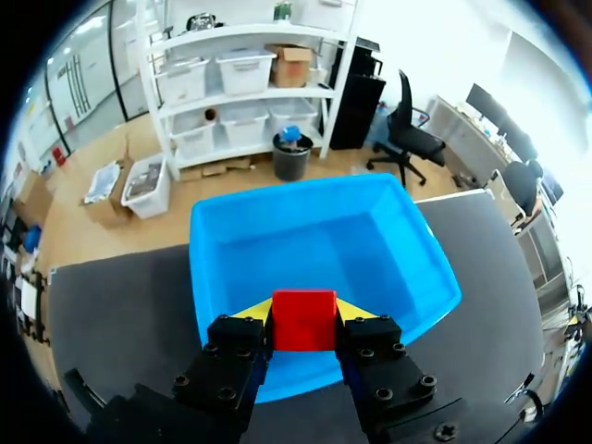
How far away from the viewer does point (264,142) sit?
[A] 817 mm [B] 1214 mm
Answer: [B] 1214 mm
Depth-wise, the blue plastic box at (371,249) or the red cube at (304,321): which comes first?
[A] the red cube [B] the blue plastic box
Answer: [A] the red cube
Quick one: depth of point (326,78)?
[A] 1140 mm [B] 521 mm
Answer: [A] 1140 mm
